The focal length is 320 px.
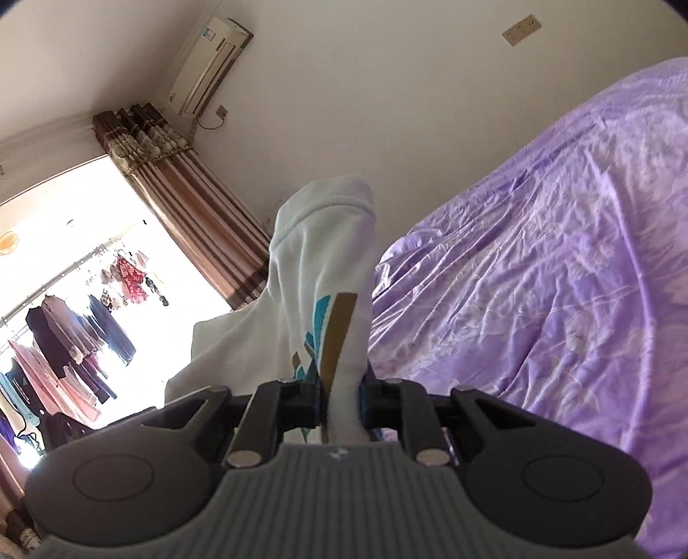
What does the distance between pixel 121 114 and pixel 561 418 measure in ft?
9.258

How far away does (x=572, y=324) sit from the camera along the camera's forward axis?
0.341 m

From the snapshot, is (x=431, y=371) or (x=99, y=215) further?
(x=99, y=215)

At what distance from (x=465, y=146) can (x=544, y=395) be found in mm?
1678

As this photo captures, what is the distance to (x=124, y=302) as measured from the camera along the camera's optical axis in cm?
212.6

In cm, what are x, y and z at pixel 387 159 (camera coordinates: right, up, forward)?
(30.6, 76.7, 184.1)

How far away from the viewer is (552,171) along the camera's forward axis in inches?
26.83

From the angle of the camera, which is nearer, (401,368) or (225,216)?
(401,368)

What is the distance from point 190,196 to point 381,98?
132.4 cm

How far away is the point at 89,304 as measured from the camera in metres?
1.891

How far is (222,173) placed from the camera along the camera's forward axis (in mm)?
2311

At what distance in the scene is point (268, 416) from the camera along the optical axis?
0.238 ft

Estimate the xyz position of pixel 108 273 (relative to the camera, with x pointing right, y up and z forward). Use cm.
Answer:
(-170.2, 10.0, 197.4)

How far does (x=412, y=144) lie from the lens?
5.706ft

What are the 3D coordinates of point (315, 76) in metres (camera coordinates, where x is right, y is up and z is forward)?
(-0.135, 1.318, 1.718)

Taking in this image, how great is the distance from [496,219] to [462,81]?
1219mm

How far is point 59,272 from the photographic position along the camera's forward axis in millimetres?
1659

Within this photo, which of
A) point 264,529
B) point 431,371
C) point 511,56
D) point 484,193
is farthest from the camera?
point 511,56

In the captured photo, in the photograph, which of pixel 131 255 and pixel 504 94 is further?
pixel 131 255

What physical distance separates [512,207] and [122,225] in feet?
8.555

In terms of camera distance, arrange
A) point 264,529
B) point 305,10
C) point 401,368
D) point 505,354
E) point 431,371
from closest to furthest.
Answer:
point 264,529 → point 505,354 → point 431,371 → point 401,368 → point 305,10

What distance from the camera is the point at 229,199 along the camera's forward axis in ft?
6.960

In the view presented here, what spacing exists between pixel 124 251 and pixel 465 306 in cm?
243.7
